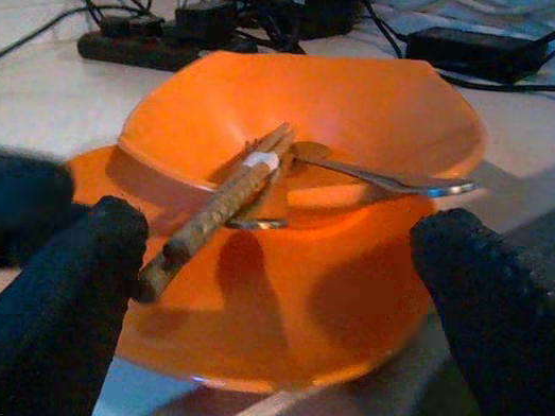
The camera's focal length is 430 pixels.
[request] Using depth, how far is the orange bowl @ (364, 111) from the orange plate @ (267, 332), in cm?
[reply] It comes to 17.3 centimeters.
[request] So how far away from us is the orange plate @ (267, 332) in this picture, in cm?
[reply] Maybe 18.7 centimeters.
[request] So how much further back is the orange bowl @ (364, 111) than pixel (45, 356), then, in cm?
[reply] Something like 23.2 centimeters.
[request] Depth reading at the power strip @ (146, 46), in cm?
[reply] 51.5 centimeters from the camera.
[request] Guess how far pixel (409, 17) is from the lens. (Unit: cm)
[reply] It's about 56.6 centimeters away.
[request] What's the length of the vector from the spoon @ (386, 183) to the power strip @ (146, 46), in cm?
[reply] Roughly 44.4 centimeters.
[request] Is the spoon @ (386, 183) farther from the camera than pixel (466, 374), or is it the other way around?
[reply] The spoon @ (386, 183).
[request] depth from camera for pixel (55, 59)
(Unit: cm)
[reply] Roughly 56.9 centimeters from the viewpoint.
